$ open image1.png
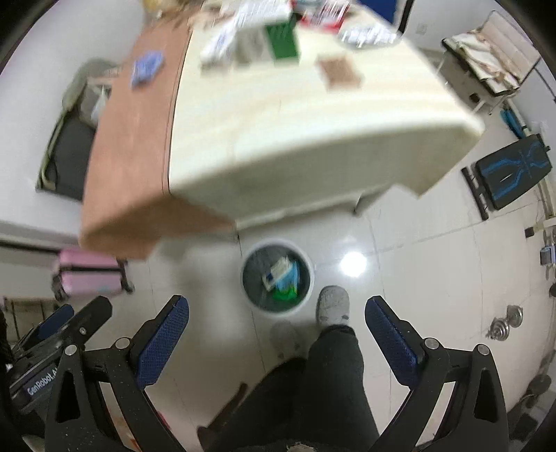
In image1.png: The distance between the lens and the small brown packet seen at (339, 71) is 22 cm.
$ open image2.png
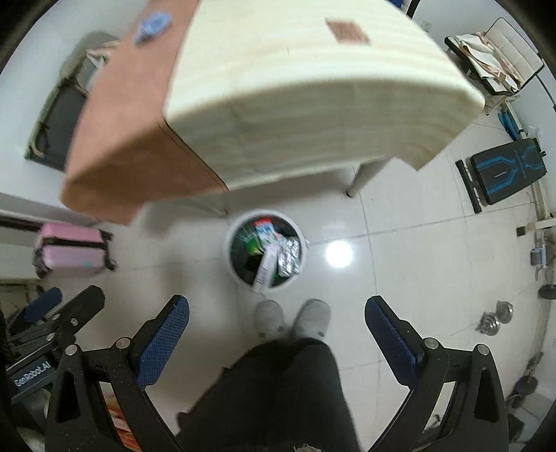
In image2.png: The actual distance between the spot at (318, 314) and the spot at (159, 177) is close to 73 cm.
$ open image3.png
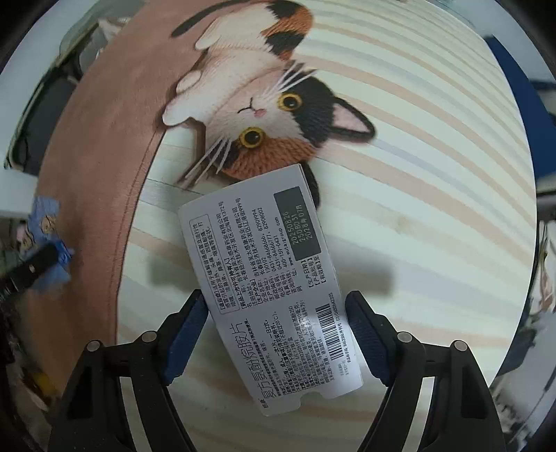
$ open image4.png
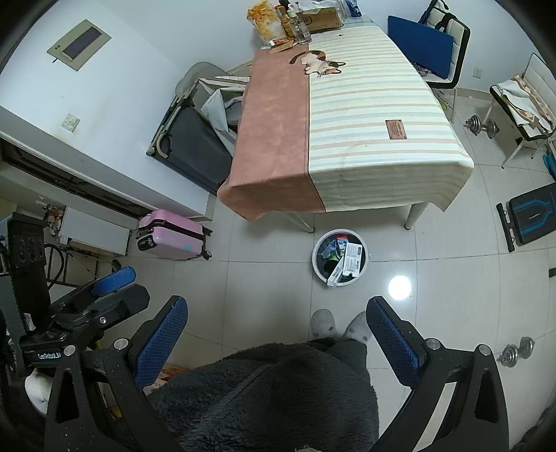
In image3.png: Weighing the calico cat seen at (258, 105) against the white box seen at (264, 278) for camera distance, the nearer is the white box.
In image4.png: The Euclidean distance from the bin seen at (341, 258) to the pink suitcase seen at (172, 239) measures 98 cm.
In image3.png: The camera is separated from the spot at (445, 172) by 14 cm.
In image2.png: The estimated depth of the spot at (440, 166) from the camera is 82 cm.
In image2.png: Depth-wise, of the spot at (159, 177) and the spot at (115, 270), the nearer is the spot at (159, 177).
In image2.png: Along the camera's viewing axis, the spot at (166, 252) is 95 cm out.
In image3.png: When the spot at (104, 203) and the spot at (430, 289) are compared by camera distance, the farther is the spot at (104, 203).
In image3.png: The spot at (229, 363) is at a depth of 15 cm.
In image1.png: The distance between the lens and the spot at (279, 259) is 81 cm.
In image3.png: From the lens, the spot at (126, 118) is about 17 cm away.
